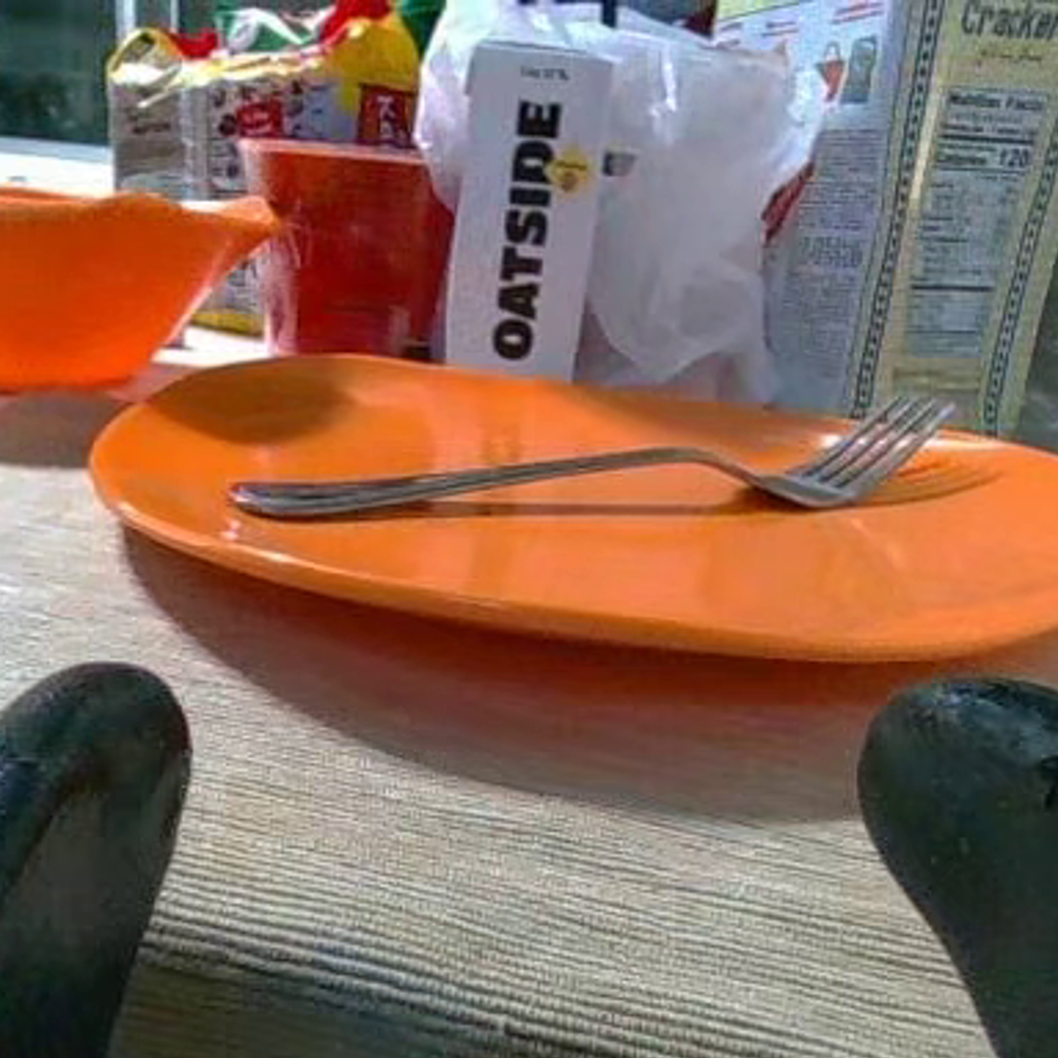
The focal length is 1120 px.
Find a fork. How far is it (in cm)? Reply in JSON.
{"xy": [822, 480], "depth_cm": 28.5}
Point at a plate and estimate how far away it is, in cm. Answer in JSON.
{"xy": [668, 541], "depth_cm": 24.4}
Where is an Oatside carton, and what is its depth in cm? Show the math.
Location: (522, 208)
Opposite edges: (461, 198), (595, 215)
Span in pixels = sqrt((595 - 461)^2 + (215 - 198)^2) = 135 px
True span: about 4.6 cm
Depth = focal length * true span / span in pixels = 1120 * 4.6 / 135 = 38.2 cm
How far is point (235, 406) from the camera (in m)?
0.308
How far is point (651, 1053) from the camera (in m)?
0.101
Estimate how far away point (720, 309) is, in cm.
40.3
